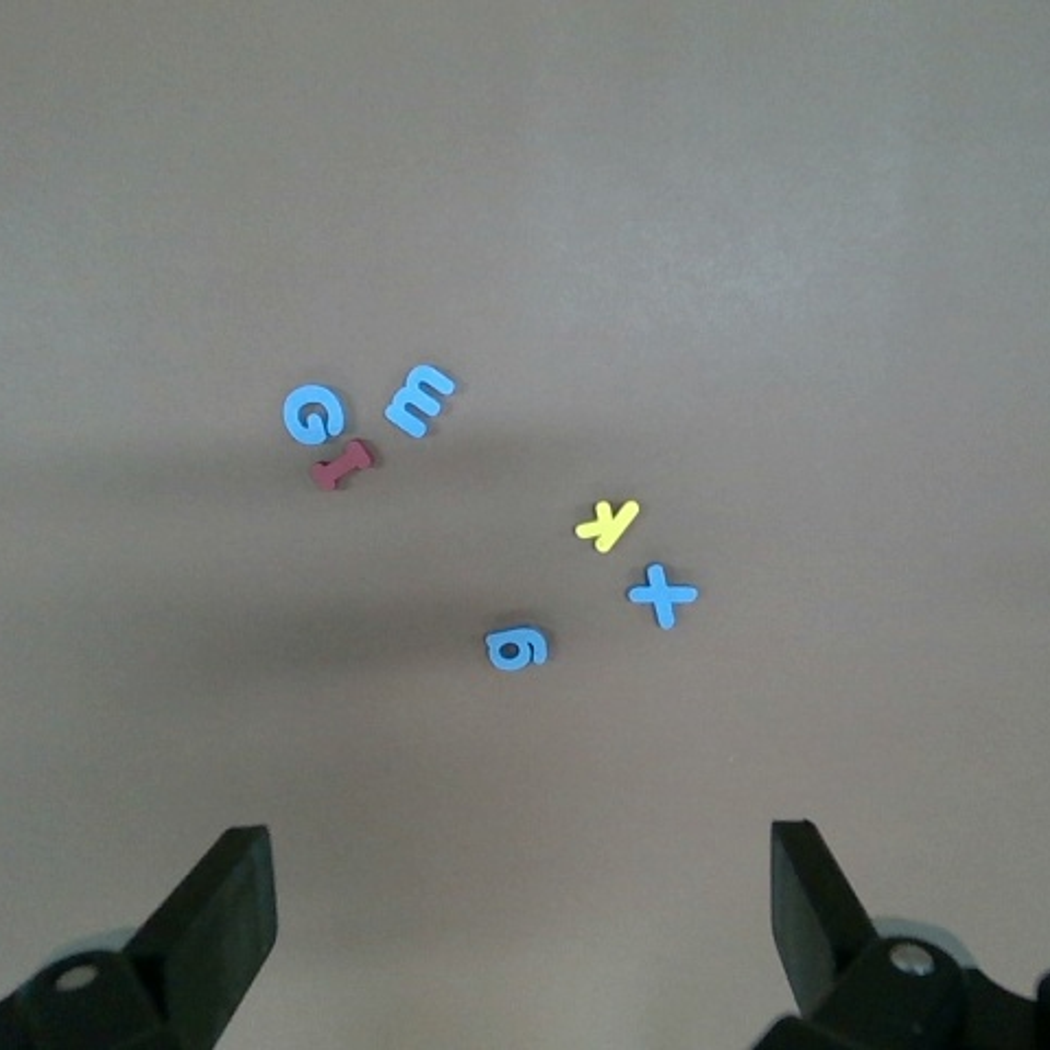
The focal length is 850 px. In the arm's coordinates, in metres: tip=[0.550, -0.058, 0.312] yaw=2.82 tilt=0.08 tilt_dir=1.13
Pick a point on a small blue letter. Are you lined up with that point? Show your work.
Small blue letter: pixel (515, 646)
Where the gripper would land: (560, 525)
Error right in the image ≈ -0.026 m
Error up in the image ≈ -0.070 m
Image right, in the arm's axes = (cos(yaw), sin(yaw)) = (cos(2.82), sin(2.82)) = (-0.949, 0.316)
Image up, in the arm's axes = (-sin(yaw), cos(yaw)) = (-0.316, -0.949)
Move = error right · image right + error up · image up = -0.026 · (-0.949, 0.316) + (-0.070) · (-0.316, -0.949) = (0.047, 0.058) m
New position = tip + move = (0.550, -0.058) + (0.047, 0.058) = (0.597, 0.000) m
Length of the move = √(0.047² + 0.058²) = 0.075 m
Lined up (within 0.02 m)? 0.075 ≥ 0.02, so no
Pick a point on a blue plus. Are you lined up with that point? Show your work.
Blue plus: pixel (666, 596)
Where the gripper would land: (560, 525)
Error right in the image ≈ 0.058 m
Error up in the image ≈ -0.040 m
Image right, in the arm's axes = (cos(yaw), sin(yaw)) = (cos(2.82), sin(2.82)) = (-0.949, 0.316)
Image up, in the arm's axes = (-sin(yaw), cos(yaw)) = (-0.316, -0.949)
Move = error right · image right + error up · image up = 0.058 · (-0.949, 0.316) + (-0.040) · (-0.316, -0.949) = (-0.042, 0.056) m
New position = tip + move = (0.550, -0.058) + (-0.042, 0.056) = (0.508, -0.002) m
Length of the move = √((-0.042)² + 0.056²) = 0.070 m
Lined up (within 0.02 m)? 0.070 ≥ 0.02, so no
